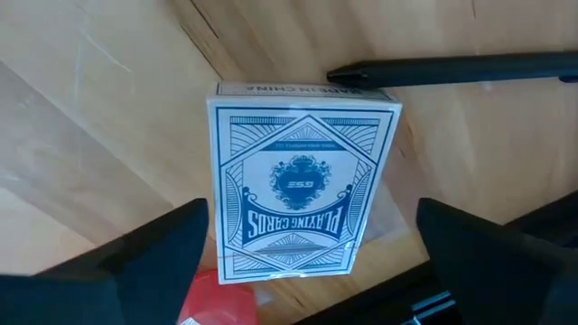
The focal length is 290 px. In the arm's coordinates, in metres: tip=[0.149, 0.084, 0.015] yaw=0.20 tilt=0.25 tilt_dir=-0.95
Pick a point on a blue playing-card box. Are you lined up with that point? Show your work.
Blue playing-card box: at (302, 181)
Going straight down, the gripper lands at: (312, 197)
Gap right in the picture ≈ -0.004 m
Gap up in the picture ≈ 0.008 m
Picture right, in the arm's axes = (cos(yaw), sin(yaw)) = (cos(0.20), sin(0.20)) = (0.980, 0.199)
Picture up, in the arm's axes = (-sin(yaw), cos(yaw)) = (-0.199, 0.980)
Move = gap right × picture right + gap up × picture up = -0.004 × (0.980, 0.199) + 0.008 × (-0.199, 0.980) = (-0.006, 0.007) m
New position = tip + move = (0.149, 0.084) + (-0.006, 0.007) = (0.143, 0.091) m
Distance to move = √((-0.006)² + 0.007²) = 0.009 m
Lined up (within 0.02 m)? 0.009 < 0.02, so yes
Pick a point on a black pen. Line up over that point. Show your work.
Black pen: at (452, 67)
Going straight down, the gripper lands at: (312, 197)
Gap right in the picture ≈ 0.053 m
Gap up in the picture ≈ 0.045 m
Picture right, in the arm's axes = (cos(yaw), sin(yaw)) = (cos(0.20), sin(0.20)) = (0.980, 0.199)
Picture up, in the arm's axes = (-sin(yaw), cos(yaw)) = (-0.199, 0.980)
Move = gap right × picture right + gap up × picture up = 0.053 × (0.980, 0.199) + 0.045 × (-0.199, 0.980) = (0.043, 0.055) m
New position = tip + move = (0.149, 0.084) + (0.043, 0.055) = (0.192, 0.139) m
Distance to move = √(0.043² + 0.055²) = 0.070 m
Lined up already (within 0.02 m)? 0.070 ≥ 0.02, so no
